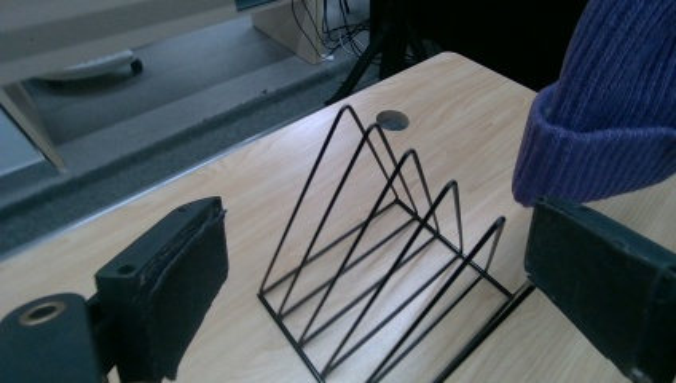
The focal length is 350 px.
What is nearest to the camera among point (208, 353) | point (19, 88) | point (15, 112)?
point (208, 353)

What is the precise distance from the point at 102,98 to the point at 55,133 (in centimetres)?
24.3

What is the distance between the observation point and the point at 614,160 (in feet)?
0.71

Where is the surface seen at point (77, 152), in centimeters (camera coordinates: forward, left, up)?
(124.2, 94.5, 14.3)

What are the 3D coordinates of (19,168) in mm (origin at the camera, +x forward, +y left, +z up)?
(1097, 1017, 75)

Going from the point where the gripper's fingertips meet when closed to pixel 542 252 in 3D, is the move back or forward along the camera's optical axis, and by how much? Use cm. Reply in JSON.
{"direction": "back", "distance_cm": 2.6}

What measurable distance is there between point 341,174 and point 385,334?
0.20m

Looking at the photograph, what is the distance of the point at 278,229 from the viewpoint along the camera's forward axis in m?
0.38

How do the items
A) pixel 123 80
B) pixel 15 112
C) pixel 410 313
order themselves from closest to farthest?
1. pixel 410 313
2. pixel 15 112
3. pixel 123 80

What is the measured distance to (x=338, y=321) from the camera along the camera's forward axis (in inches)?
12.39

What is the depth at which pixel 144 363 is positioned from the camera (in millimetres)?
62

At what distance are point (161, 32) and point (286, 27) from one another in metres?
0.69

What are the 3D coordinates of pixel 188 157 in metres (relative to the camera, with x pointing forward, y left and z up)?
(1.255, 0.543, 0.126)

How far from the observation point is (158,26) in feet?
3.79

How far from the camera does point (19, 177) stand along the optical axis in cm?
111.0

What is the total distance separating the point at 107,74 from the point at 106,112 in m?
0.30

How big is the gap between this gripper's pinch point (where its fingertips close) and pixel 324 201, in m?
0.29

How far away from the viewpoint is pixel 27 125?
1051mm

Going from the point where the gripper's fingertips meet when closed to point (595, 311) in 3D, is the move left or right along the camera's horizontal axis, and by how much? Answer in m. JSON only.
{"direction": "right", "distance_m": 0.045}

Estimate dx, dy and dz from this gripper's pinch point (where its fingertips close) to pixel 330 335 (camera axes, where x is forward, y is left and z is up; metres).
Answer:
(0.194, 0.016, -0.121)

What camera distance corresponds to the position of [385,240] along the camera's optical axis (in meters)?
0.37

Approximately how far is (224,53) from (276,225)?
1613mm

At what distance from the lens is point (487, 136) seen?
495 millimetres

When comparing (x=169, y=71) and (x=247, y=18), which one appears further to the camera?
(x=247, y=18)

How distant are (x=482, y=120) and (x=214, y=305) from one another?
1.446 feet

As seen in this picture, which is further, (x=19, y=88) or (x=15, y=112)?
(x=19, y=88)

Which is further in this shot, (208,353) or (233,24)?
(233,24)
